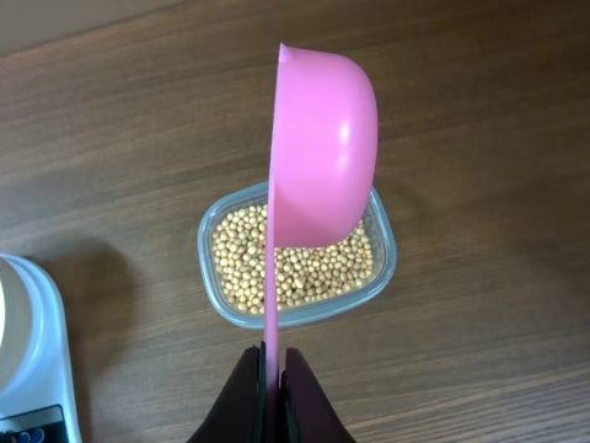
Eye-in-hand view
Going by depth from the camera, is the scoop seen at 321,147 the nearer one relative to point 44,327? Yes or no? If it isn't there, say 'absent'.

yes

